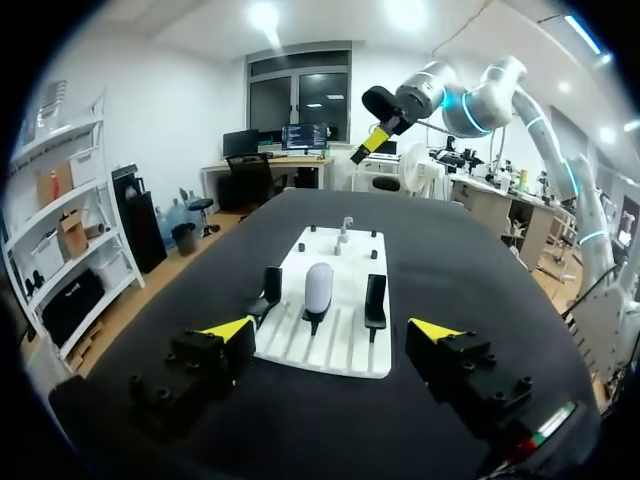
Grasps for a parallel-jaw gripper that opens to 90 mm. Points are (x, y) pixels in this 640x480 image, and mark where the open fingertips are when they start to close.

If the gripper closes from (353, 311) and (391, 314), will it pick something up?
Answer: Yes

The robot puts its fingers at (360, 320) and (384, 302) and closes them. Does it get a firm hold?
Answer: No

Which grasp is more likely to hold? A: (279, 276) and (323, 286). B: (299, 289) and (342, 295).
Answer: B

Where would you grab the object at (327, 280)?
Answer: [[296, 296], [340, 304]]

